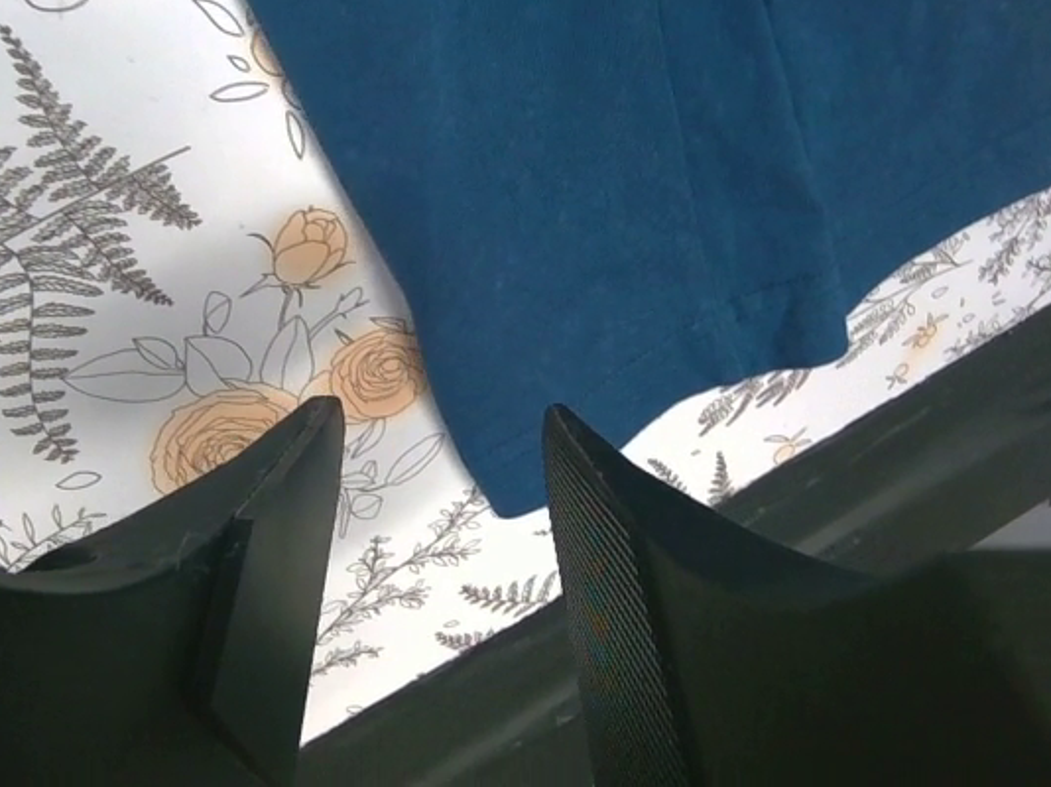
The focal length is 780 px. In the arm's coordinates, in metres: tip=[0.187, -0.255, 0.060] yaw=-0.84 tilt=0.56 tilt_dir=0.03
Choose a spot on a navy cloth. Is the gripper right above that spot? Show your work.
Navy cloth: at (644, 99)
Going straight down, the gripper lands at: (367, 319)
Error right in the picture ≈ 0.068 m
Error up in the picture ≈ 0.049 m
Picture right, in the arm's axes = (cos(yaw), sin(yaw)) = (cos(-0.84), sin(-0.84)) = (0.667, -0.745)
Picture up, in the arm's axes = (-sin(yaw), cos(yaw)) = (0.745, 0.667)
Move = error right · picture right + error up · picture up = 0.068 · (0.667, -0.745) + 0.049 · (0.745, 0.667) = (0.082, -0.018) m
New position = tip + move = (0.187, -0.255) + (0.082, -0.018) = (0.269, -0.273) m
Distance to move = √(0.082² + (-0.018)²) = 0.084 m
Lined up (within 0.02 m)? 0.084 ≥ 0.02, so no
